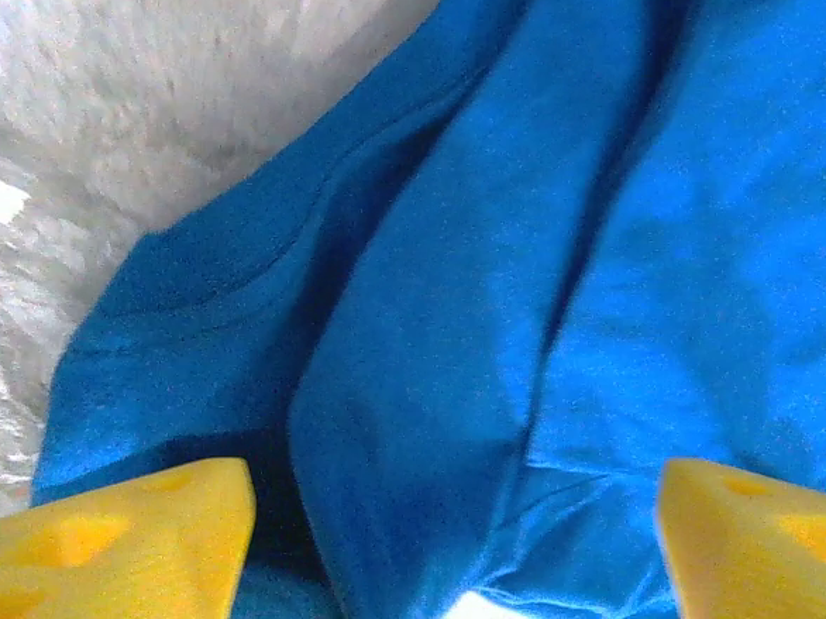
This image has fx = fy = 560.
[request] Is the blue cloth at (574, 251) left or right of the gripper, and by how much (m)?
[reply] right 0.032 m
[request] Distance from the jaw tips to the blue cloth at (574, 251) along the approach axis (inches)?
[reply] approximately 2.7 in
